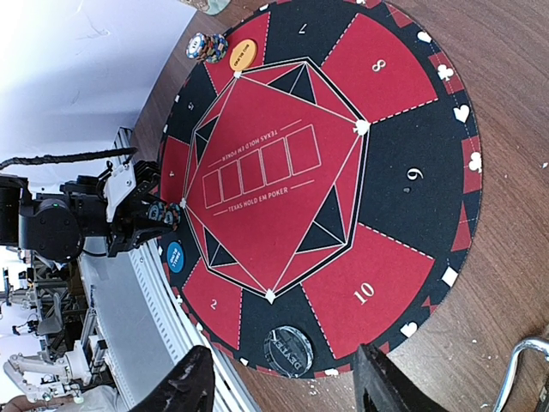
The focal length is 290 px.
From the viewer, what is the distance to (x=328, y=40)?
0.931 ft

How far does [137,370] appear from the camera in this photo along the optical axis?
54.3 centimetres

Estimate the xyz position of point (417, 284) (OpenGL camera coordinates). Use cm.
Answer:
(11.6, -6.8, -21.9)

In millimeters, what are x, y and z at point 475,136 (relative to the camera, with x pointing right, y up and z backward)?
(158, 53, -193)

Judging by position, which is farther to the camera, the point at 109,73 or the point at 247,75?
the point at 109,73

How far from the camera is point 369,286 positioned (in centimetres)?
24.6

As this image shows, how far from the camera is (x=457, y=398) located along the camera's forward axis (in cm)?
18.2

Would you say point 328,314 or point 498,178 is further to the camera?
point 328,314

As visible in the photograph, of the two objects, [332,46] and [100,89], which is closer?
[332,46]

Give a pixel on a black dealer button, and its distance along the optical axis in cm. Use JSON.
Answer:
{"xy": [287, 353], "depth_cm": 28.8}

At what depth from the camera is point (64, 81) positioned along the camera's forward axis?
0.47 meters

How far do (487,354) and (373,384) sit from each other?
189 millimetres

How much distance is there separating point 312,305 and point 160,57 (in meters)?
0.58

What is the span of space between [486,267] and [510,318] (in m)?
0.05

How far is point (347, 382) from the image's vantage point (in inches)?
9.86

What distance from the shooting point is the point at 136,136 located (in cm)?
56.8

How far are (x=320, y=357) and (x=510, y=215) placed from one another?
22.3cm

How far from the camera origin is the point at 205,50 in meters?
0.37

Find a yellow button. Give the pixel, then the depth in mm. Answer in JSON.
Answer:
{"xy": [243, 54], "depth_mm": 361}
